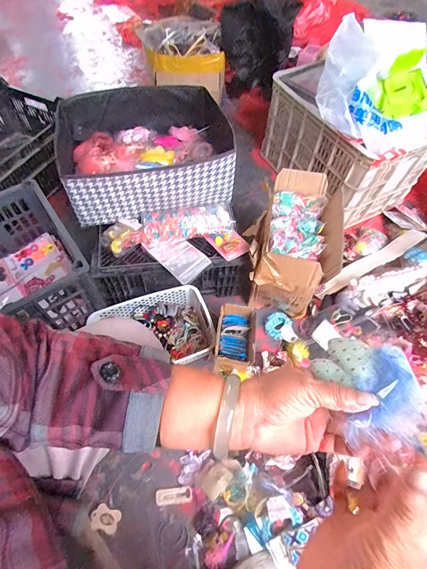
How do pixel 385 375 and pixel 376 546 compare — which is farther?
pixel 385 375

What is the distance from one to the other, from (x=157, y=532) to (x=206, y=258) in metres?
0.594

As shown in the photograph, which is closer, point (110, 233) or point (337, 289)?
point (110, 233)

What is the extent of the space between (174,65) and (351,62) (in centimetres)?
67.4

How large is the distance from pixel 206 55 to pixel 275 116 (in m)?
0.373

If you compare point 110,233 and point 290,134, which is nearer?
point 110,233

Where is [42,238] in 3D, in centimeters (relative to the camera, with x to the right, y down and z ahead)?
(-50.1, -13.6, 89.7)

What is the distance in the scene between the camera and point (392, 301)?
2.837 feet

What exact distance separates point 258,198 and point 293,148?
0.208m

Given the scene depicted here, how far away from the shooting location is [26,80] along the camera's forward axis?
160.8cm

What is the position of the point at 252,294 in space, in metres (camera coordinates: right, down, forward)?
(0.107, 0.026, 0.860)

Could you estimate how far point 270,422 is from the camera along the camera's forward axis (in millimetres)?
281

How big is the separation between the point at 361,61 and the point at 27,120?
1.254 metres

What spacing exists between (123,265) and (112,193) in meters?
0.175

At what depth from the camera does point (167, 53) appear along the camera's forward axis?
1168 millimetres

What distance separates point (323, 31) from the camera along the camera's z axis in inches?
50.89

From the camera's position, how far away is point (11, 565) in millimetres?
204

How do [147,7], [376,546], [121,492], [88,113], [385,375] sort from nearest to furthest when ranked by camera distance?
[376,546] → [385,375] → [121,492] → [88,113] → [147,7]

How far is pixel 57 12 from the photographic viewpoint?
6.535 feet

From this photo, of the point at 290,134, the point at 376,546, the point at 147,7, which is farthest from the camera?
the point at 147,7

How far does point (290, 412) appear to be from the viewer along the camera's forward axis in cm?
27.7

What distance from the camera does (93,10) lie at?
2102mm

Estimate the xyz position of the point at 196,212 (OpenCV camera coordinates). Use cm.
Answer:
(-4.5, -18.7, 80.1)
